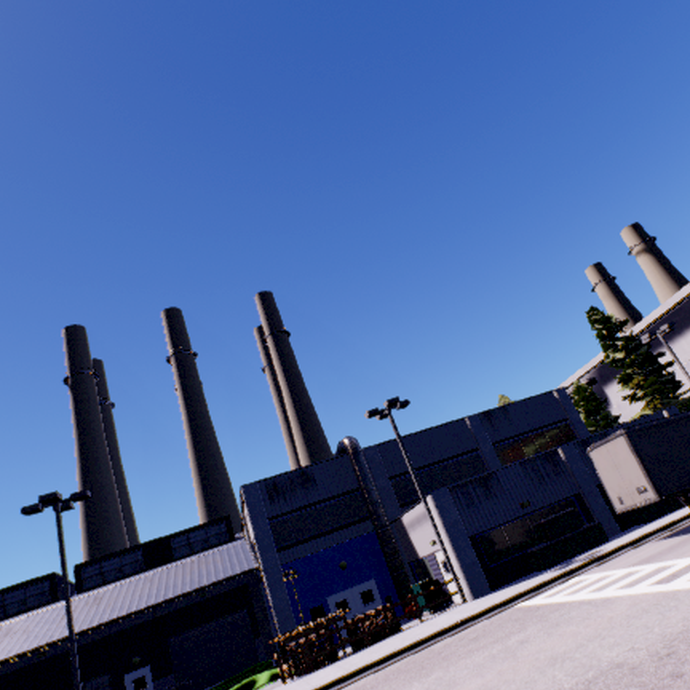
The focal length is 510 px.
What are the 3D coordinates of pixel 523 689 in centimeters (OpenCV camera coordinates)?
(320, 617, 892)

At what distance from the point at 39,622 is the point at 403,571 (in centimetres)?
2159

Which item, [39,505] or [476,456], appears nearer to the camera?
[39,505]

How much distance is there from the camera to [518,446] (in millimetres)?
35965

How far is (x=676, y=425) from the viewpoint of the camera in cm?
2009

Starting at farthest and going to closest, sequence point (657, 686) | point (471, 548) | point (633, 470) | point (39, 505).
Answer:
point (471, 548), point (39, 505), point (633, 470), point (657, 686)

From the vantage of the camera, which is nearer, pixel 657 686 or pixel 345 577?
pixel 657 686

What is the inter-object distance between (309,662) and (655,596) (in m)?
14.9

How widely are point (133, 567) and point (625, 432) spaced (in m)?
34.4

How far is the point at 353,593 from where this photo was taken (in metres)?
29.6

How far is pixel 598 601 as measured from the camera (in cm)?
1337

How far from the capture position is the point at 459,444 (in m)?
35.2

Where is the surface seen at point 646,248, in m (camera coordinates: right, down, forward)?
(35.44, -11.15, 58.11)

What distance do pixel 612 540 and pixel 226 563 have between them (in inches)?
892

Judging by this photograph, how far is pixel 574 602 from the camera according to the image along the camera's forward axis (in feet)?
47.5

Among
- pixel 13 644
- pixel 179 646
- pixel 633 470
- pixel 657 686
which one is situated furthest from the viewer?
pixel 179 646

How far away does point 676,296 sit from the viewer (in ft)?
156

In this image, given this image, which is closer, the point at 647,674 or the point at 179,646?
the point at 647,674

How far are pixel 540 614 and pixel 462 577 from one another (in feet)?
28.8

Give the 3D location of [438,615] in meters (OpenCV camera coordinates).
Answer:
(4.21, 12.09, 22.41)

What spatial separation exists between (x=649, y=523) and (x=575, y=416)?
13802 mm

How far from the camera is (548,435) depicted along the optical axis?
36826 mm

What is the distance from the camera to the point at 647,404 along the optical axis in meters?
33.7
